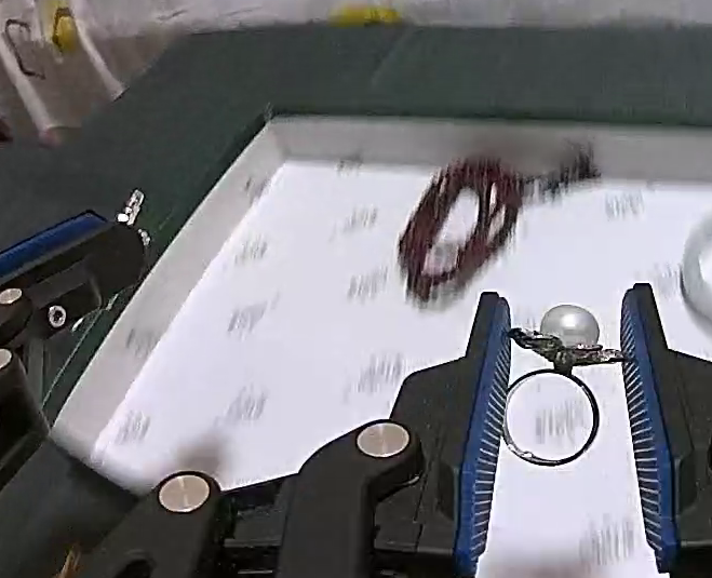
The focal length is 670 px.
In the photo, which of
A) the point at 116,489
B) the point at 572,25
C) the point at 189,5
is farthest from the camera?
the point at 189,5

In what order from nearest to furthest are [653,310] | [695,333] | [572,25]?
1. [653,310]
2. [695,333]
3. [572,25]

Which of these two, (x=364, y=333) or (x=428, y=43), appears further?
(x=428, y=43)

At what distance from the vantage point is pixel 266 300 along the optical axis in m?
0.304

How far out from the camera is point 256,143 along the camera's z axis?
1.159 ft

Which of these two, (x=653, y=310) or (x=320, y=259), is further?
(x=320, y=259)

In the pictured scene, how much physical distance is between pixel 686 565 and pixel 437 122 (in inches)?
10.32

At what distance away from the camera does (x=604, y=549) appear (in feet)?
0.597

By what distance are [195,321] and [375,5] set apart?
0.338m

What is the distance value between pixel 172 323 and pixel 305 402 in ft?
0.303

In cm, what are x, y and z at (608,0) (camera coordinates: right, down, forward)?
(17.2, -20.1, 40.6)

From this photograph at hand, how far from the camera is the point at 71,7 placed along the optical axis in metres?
0.800

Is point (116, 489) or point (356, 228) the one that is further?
point (356, 228)

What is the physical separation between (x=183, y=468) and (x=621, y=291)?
7.47 inches

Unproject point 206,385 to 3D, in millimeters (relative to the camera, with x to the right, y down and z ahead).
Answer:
(-66, 43, 283)

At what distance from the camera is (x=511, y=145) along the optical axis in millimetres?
290

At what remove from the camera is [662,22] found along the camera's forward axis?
0.390 metres

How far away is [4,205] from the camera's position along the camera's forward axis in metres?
0.468

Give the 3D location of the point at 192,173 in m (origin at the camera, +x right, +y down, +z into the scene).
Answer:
(-0.106, -0.068, 0.410)

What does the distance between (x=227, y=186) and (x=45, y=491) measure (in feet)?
0.590

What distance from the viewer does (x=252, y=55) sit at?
0.544 m

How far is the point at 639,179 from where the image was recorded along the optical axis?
0.882ft

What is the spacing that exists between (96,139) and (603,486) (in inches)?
17.88
